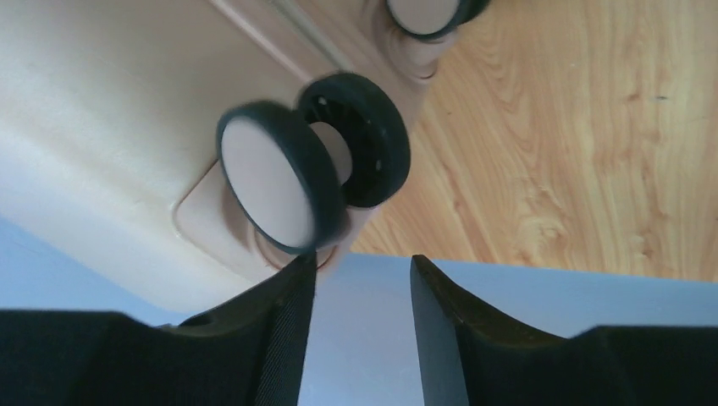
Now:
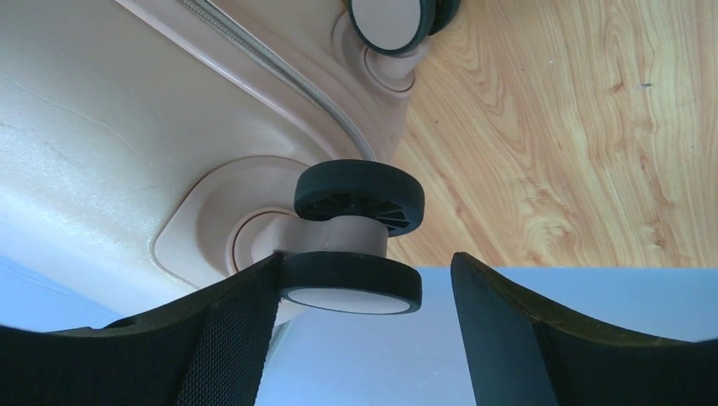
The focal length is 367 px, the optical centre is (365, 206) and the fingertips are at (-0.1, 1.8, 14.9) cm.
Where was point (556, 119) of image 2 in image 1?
[568, 123]
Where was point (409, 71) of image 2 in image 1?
[433, 59]
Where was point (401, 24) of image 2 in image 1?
[435, 8]
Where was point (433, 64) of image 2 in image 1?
[454, 55]
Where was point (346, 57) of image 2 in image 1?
[374, 34]
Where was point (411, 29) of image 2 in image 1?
[446, 14]
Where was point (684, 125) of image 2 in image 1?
[689, 141]
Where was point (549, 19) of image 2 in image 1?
[579, 21]
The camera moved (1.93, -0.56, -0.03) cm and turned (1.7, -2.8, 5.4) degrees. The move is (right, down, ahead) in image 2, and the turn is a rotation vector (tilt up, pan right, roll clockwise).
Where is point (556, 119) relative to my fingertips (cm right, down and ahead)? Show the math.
Same point in image 1: (568, 123)
Lens distortion: small
With the camera's turn undone = (568, 123) rotated by (-1.7, 2.8, -5.4) degrees = (582, 112)
Disparity in x = 582 - 556 = 26 px
Pixels from centre = 582 - 365 = 217 px
Depth = (focal length × move right - pixels from centre × move ahead) / disparity = (367 × 1.93 - 217 × (-0.03)) / 26 = (708.31 - (-6.51)) / 26 = 714.82 / 26 = 27.5 cm
Right of the camera ≈ 14.5 cm
Down from the camera ≈ -6.6 cm
From the fingertips = (right, down, depth) - fingertips = (14.5, -6.6, 27.5) - (-0.1, 1.8, 14.9) = (14.6, -8.4, 12.6) cm
Would closing now pinch that exact spot? no
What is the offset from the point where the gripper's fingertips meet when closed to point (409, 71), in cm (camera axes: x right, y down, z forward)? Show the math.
Same point in image 1: (433, 59)
Lens distortion: small
With the camera's turn undone = (433, 59) rotated by (-1.7, 2.8, -5.4) degrees = (437, 64)
Disparity in x = 437 - 409 = 28 px
Pixels from centre = 437 - 365 = 72 px
Depth = (focal length × move right - pixels from centre × move ahead) / disparity = (367 × 1.93 - 72 × (-0.03)) / 28 = (708.31 - (-2.16)) / 28 = 710.47 / 28 = 25.4 cm
Right of the camera = (x - centre x) × depth / focal length = (409 - 365) × 25.4 / 367 = 3.0 cm
Down from the camera = (y - centre y) × depth / focal length = (71 - 206) × 25.4 / 367 = -9.3 cm
From the fingertips = (right, down, depth) - fingertips = (3.0, -9.3, 25.4) - (-0.1, 1.8, 14.9) = (3.1, -11.1, 10.5) cm
Would closing now pinch that exact spot? no
